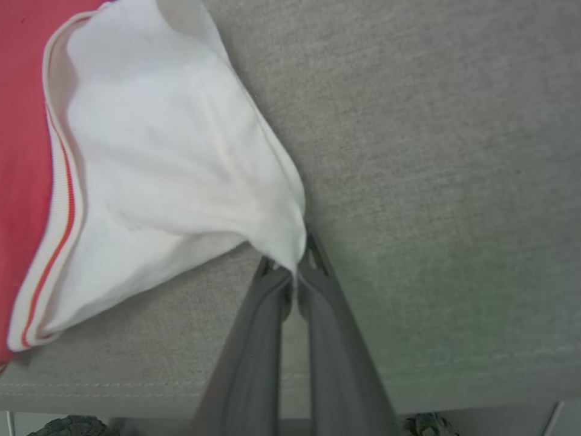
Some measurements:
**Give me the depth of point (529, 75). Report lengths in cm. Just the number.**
9.3

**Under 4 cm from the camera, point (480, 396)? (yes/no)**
no

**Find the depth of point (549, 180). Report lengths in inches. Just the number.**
3.7

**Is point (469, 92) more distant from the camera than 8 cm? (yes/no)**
yes

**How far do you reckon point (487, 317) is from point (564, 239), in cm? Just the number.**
3.6

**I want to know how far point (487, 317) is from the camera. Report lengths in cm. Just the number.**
10.0

